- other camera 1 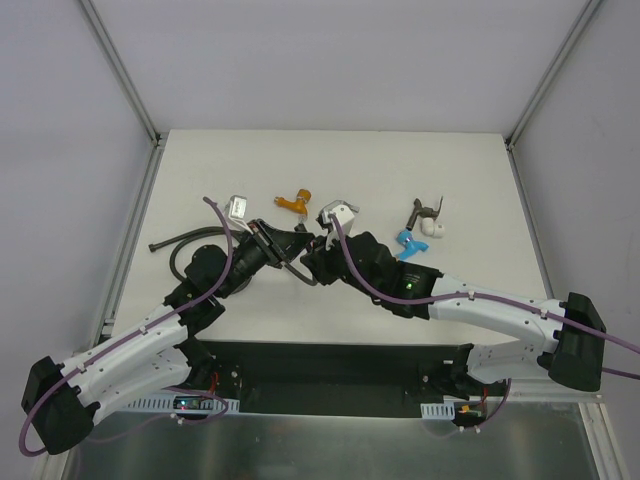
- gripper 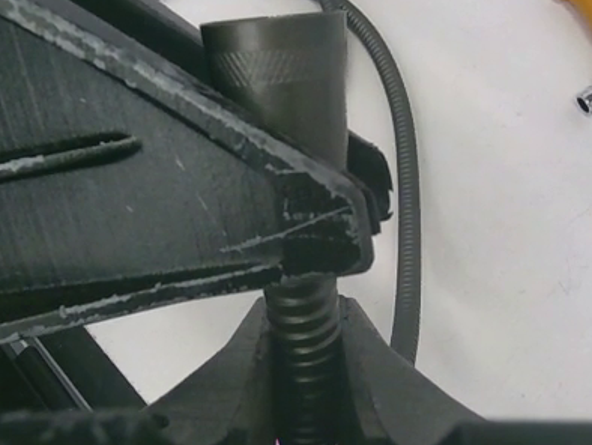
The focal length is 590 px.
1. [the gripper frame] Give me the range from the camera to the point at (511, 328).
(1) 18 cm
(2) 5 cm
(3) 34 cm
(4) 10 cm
3
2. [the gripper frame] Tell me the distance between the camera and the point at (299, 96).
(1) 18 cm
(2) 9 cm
2
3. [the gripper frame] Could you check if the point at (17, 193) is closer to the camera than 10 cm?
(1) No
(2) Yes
2
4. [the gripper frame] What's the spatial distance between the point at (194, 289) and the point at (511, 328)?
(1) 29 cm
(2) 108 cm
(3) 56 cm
1
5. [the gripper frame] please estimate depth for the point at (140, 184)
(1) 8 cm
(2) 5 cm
1
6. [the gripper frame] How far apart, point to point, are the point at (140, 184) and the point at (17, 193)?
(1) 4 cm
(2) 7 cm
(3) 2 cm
3
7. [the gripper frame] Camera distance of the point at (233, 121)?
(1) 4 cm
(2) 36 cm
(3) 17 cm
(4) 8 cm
4
